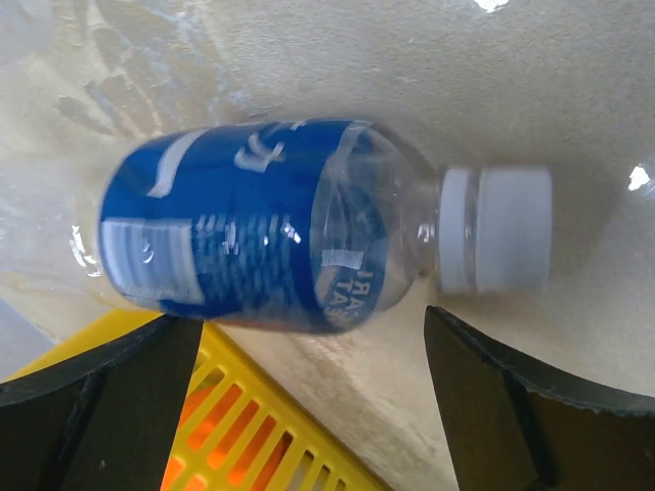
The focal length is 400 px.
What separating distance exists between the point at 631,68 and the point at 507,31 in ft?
0.09

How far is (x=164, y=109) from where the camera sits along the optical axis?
16.0 centimetres

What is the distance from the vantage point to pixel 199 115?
0.15m

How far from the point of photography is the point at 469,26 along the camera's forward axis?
9.8 centimetres

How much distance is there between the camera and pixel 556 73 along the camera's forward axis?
9.6 centimetres

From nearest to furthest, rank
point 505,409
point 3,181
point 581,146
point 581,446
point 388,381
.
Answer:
1. point 581,446
2. point 505,409
3. point 581,146
4. point 388,381
5. point 3,181

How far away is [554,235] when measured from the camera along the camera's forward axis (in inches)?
4.71

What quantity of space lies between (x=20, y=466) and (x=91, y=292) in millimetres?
278

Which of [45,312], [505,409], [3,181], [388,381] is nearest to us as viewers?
[505,409]

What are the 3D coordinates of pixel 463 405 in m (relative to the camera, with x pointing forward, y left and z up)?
(0.106, -0.035, -0.042)

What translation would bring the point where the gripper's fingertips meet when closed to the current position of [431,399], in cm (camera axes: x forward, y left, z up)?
(4.5, -5.5, -4.9)

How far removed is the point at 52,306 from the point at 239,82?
13.51 inches

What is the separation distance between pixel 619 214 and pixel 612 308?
34mm

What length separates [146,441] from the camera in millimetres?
104

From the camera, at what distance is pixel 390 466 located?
252 millimetres

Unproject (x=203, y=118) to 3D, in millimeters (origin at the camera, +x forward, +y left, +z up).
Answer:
(154, 51, 51)

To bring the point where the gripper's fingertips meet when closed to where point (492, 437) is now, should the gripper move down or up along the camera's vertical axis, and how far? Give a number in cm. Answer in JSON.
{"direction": "down", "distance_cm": 1.7}

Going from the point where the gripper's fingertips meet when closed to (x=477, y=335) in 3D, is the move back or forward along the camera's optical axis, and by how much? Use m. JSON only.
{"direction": "back", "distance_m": 0.037}

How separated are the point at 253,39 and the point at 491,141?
8.0cm

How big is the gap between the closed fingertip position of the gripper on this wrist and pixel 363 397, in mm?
94

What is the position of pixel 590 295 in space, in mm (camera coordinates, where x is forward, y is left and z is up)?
(125, -81, -15)

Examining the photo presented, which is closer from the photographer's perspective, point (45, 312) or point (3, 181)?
point (3, 181)

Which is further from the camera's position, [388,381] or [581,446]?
[388,381]

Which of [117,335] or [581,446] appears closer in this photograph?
[581,446]

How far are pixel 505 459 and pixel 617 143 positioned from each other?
0.263ft

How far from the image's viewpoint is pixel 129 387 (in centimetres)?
9.5

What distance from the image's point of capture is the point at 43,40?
0.551ft
